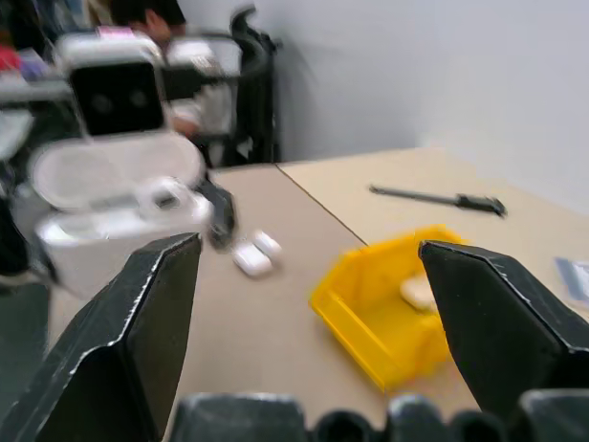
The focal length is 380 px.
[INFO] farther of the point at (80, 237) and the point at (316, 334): the point at (316, 334)
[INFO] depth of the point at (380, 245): 0.38 m
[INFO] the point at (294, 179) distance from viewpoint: 0.73 m
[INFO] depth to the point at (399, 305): 0.41 m
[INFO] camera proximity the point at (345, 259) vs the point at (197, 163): the point at (197, 163)
